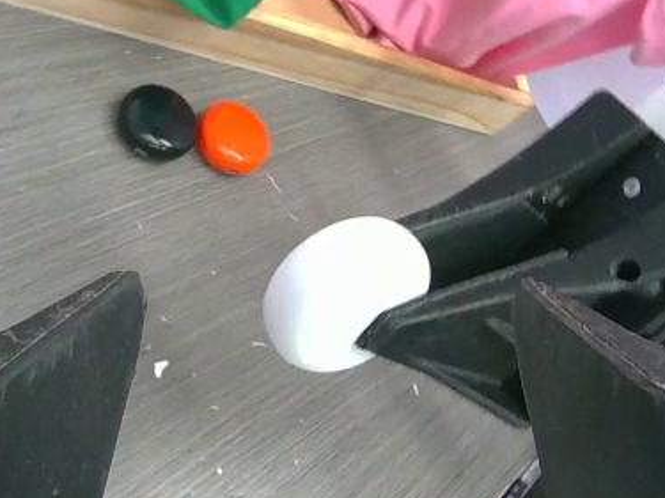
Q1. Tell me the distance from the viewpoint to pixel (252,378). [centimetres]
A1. 40.6 cm

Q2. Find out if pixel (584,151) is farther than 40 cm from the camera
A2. Nope

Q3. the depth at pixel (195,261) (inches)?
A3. 16.2 in

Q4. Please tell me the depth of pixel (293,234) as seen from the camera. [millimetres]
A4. 463 mm

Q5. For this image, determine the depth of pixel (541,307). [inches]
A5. 5.1 in

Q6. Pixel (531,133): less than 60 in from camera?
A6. Yep

